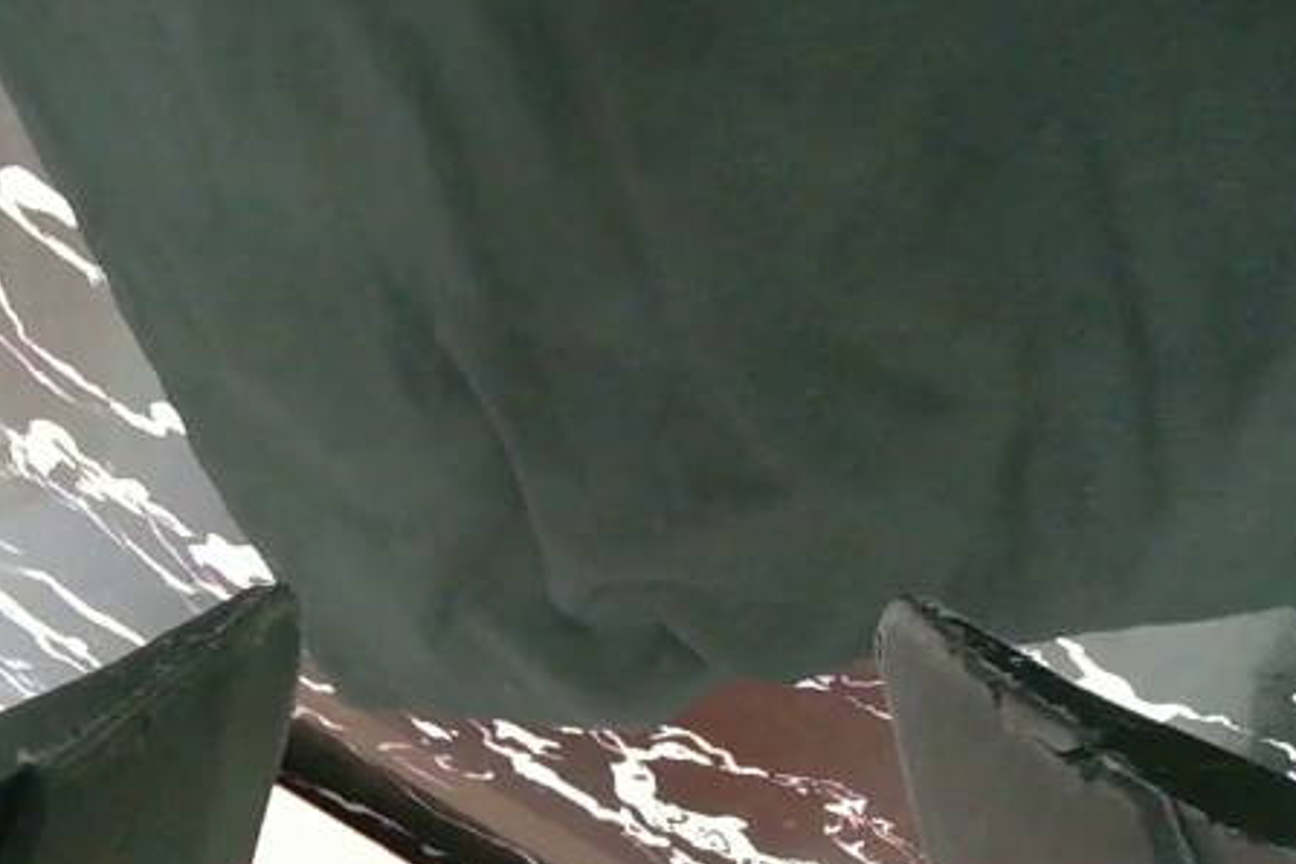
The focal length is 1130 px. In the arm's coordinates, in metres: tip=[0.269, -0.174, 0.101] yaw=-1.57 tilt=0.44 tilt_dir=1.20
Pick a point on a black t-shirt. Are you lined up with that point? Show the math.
Black t-shirt: pixel (685, 216)
Going straight down, the gripper lands at: (788, 286)
Offset right in the image ≈ -0.022 m
Offset up in the image ≈ 0.010 m
Image right, in the arm's axes = (cos(yaw), sin(yaw)) = (cos(-1.57), sin(-1.57)) = (0.001, -1.000)
Image up, in the arm's axes = (-sin(yaw), cos(yaw)) = (1.000, 0.001)
Move = offset right × image right + offset up × image up = -0.022 × (0.001, -1.000) + 0.010 × (1.000, 0.001) = (0.010, 0.022) m
New position = tip + move = (0.269, -0.174) + (0.010, 0.022) = (0.279, -0.152) m
Distance to move = √(0.010² + 0.022²) = 0.024 m
Lined up (within 0.02 m)? 0.024 ≥ 0.02, so no
